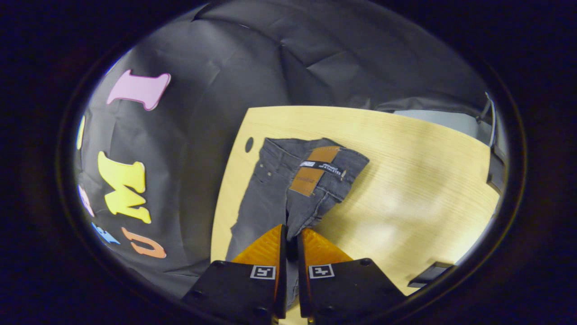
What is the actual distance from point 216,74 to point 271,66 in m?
0.256

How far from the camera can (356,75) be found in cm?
63.5

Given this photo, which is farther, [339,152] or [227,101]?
[227,101]

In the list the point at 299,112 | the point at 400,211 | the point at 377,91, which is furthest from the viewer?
the point at 377,91

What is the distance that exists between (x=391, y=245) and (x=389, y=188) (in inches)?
3.53

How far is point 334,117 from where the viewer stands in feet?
0.798

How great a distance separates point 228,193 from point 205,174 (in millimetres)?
155

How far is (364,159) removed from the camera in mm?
153

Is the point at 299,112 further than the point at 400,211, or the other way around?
the point at 299,112

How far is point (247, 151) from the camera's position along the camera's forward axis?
0.484 m

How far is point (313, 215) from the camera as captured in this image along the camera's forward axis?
136 millimetres

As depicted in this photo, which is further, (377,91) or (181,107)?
(377,91)

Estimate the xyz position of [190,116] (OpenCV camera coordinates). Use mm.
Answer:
(-389, -220, 441)

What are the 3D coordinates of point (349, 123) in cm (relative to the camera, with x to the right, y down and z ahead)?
(10.0, -8.0, 21.8)

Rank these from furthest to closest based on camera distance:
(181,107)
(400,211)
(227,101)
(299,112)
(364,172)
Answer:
(227,101) → (181,107) → (299,112) → (364,172) → (400,211)

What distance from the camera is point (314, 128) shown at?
277 millimetres

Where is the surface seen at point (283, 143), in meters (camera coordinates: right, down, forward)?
(-0.013, -0.056, 0.316)

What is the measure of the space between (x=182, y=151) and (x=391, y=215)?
658 mm

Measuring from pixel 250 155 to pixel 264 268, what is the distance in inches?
16.97

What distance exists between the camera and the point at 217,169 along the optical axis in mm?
610

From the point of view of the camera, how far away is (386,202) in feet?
0.494

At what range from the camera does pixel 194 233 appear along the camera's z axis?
0.599m

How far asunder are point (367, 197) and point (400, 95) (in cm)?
95.6
